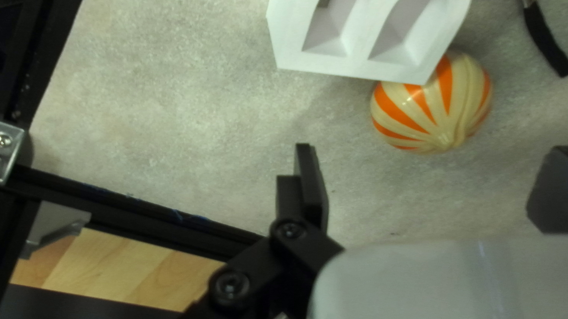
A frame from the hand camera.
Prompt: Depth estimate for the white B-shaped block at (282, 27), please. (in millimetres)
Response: Approximately 147 mm.

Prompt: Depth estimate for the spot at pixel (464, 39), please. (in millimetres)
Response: Approximately 203 mm.

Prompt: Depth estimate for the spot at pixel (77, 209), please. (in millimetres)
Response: Approximately 230 mm.

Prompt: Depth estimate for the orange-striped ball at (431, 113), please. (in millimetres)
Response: Approximately 179 mm.

